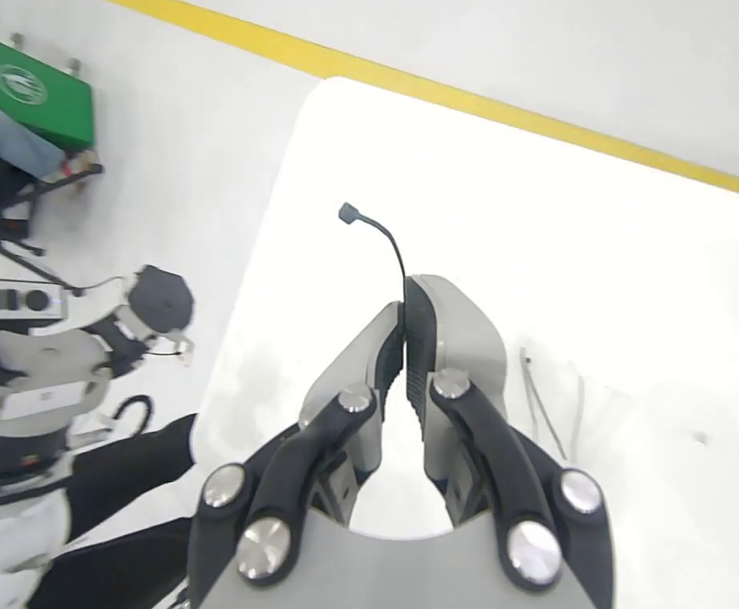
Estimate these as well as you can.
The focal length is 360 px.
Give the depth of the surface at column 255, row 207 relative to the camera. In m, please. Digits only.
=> 1.40
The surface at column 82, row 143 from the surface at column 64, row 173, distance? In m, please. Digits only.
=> 0.17
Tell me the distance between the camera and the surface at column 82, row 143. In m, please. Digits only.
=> 1.84
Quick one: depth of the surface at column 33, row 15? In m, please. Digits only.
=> 2.13
